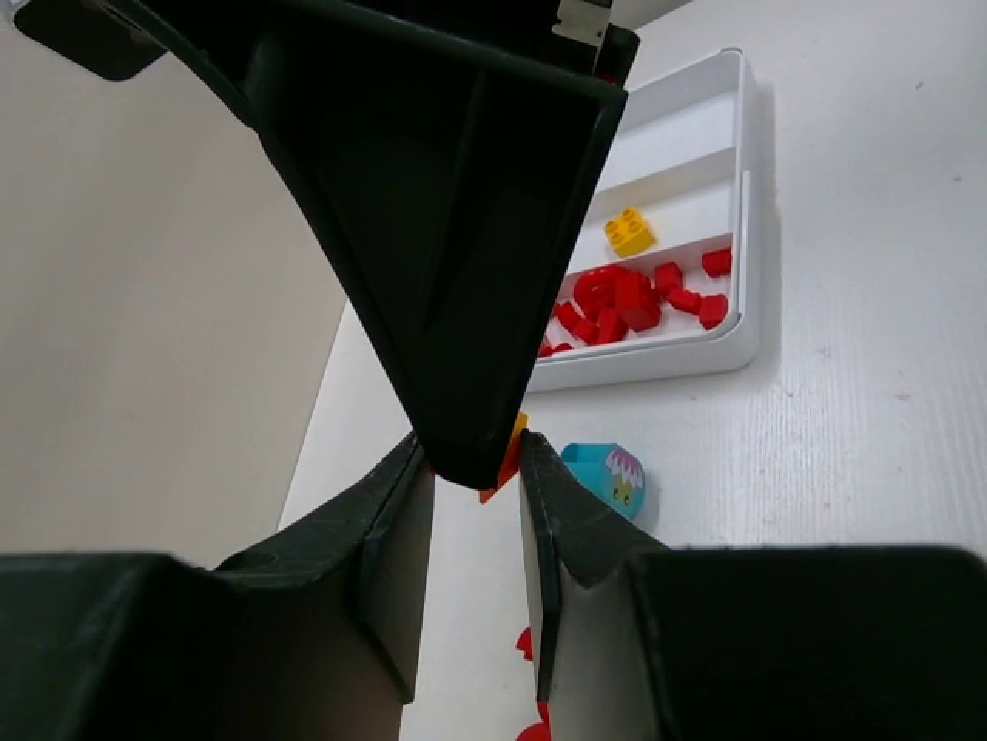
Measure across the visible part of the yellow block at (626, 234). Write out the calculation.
Actual size ~ 3.2 cm
Edge pixels: (611, 243), (647, 222)
Apparent size = sqrt((647 - 611)**2 + (243 - 222)**2) = 42 px
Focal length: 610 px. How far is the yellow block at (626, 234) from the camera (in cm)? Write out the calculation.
Distance = focal length * actual size / apparent size = 610 * 3.2 / 42 = 46.5 cm
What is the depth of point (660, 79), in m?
0.52
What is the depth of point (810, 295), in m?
0.40
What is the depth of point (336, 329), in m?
0.75
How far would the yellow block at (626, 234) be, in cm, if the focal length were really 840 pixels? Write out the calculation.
Distance = focal length * actual size / apparent size = 840 * 3.2 / 42 = 64.0 cm
